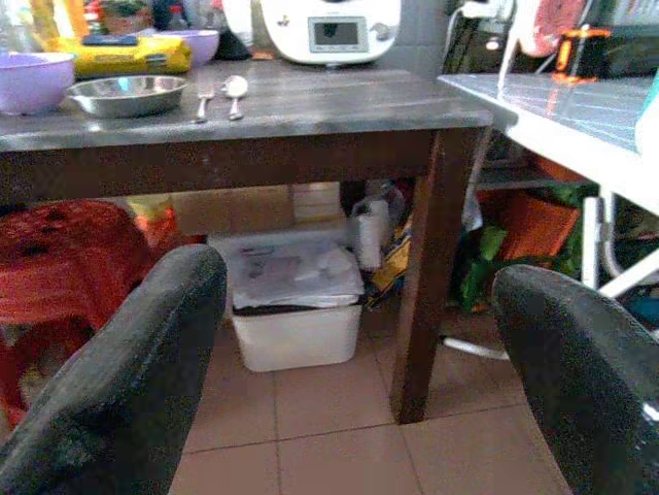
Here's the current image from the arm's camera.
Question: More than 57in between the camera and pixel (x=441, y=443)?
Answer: no

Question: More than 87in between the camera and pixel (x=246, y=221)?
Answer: no

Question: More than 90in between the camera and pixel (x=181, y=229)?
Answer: no

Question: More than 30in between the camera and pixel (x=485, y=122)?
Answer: no

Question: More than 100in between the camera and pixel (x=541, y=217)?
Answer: no

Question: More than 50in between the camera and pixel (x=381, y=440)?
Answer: no

